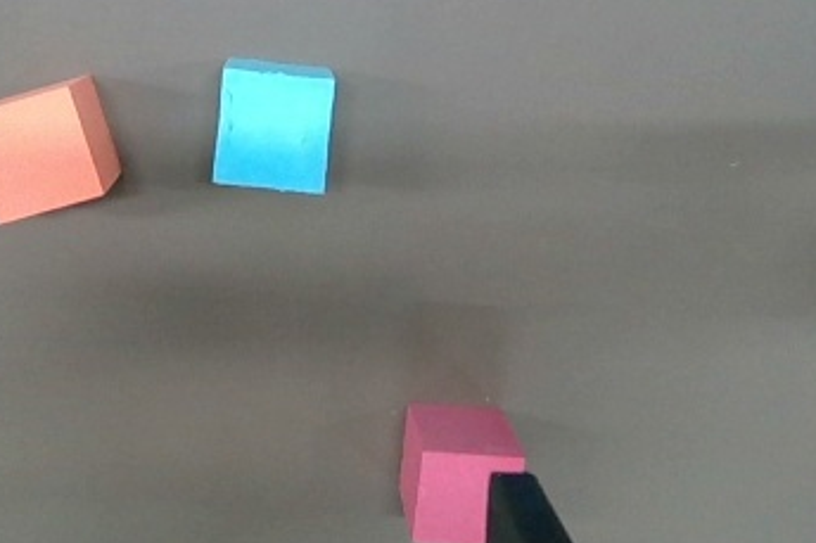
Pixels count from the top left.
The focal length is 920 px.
horizontal and vertical gripper correction for the blue block at pixel (278, 105): 1 cm right and 6 cm up
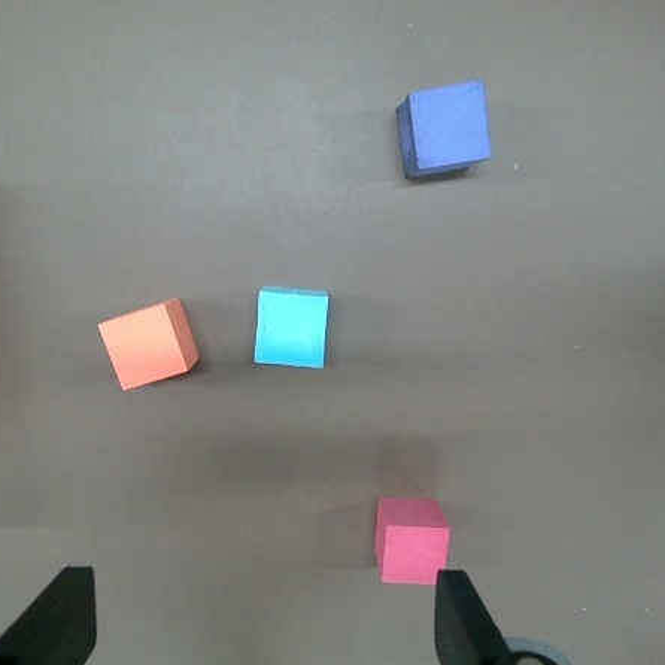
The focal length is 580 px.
horizontal and vertical gripper correction for the blue block at pixel (443, 120): 12 cm right and 23 cm up
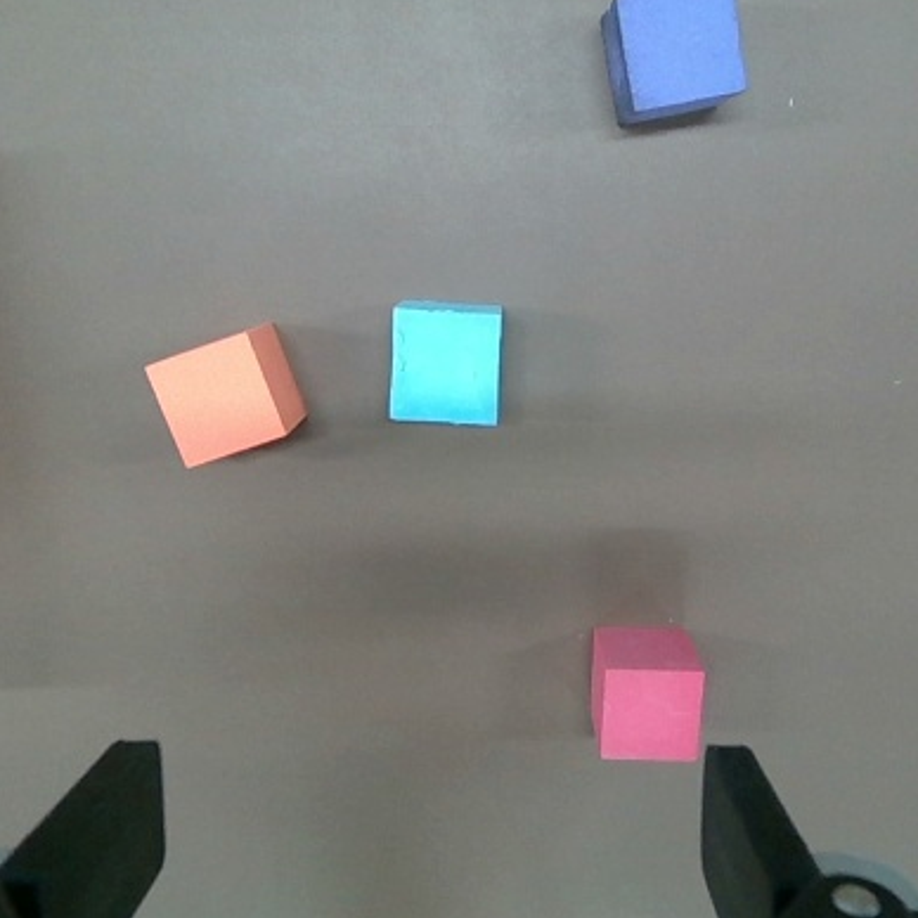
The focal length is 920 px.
horizontal and vertical gripper correction for the blue block at pixel (673, 48): 10 cm right and 22 cm up
